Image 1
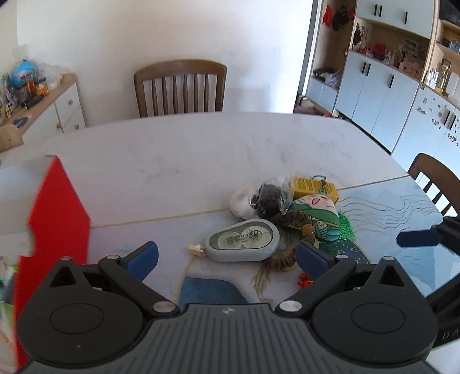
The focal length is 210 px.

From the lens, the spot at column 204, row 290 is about 20.4 cm away.
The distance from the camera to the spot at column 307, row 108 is 270.1 cm.
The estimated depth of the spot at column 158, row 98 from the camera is 99.7 cm.
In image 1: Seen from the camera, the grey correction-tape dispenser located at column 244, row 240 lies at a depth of 22.8 cm.
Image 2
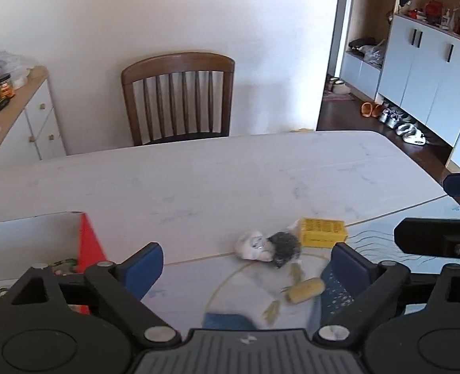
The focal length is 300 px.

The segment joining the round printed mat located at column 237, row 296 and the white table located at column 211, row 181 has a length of 23.6 cm.
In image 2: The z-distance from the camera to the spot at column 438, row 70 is 176.0 cm.
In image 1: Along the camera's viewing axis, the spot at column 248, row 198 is 26.7 cm out.
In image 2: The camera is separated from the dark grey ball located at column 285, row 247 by 38.8 cm.
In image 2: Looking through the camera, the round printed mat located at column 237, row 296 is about 36.8 cm away.
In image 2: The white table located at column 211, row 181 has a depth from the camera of 54.2 cm.
